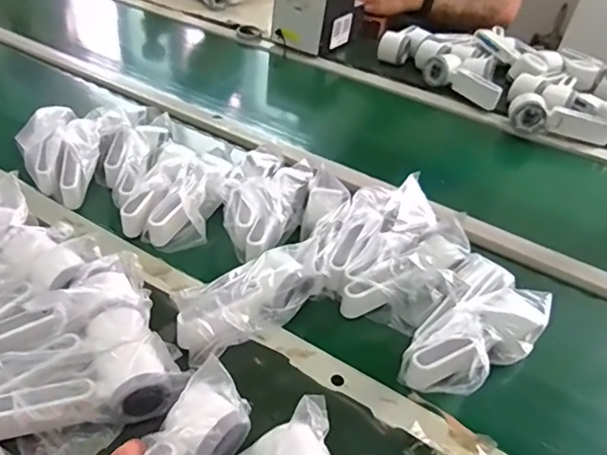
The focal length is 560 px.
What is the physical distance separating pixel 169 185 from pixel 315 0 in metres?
0.640

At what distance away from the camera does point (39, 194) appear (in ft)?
2.393

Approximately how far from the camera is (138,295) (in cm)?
54.6

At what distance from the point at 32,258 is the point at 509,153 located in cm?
88.4

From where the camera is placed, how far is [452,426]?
0.547 meters

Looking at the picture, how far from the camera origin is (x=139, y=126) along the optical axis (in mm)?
820

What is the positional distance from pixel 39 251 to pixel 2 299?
0.066 m

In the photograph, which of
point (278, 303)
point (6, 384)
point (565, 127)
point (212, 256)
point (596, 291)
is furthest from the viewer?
point (565, 127)

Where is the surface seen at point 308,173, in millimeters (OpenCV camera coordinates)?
(3, -72, 779)

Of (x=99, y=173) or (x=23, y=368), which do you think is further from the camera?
(x=99, y=173)

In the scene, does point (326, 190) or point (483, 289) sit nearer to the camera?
point (483, 289)

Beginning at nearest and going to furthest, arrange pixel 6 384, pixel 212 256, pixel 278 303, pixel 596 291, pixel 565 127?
pixel 6 384 → pixel 278 303 → pixel 596 291 → pixel 212 256 → pixel 565 127

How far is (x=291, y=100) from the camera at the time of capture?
1279mm

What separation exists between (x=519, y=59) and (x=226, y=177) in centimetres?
74.1

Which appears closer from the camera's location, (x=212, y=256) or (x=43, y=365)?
(x=43, y=365)

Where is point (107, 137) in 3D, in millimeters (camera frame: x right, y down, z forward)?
(-290, -132, 804)

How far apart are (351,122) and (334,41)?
12.65 inches

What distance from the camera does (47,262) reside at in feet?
1.896

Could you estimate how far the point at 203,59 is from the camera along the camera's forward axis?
2.123 meters

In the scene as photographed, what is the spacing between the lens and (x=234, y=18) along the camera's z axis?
4.420 feet

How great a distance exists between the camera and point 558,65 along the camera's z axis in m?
1.194

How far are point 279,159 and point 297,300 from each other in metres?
0.248

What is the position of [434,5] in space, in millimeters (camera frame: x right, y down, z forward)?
(291, -504, 1358)
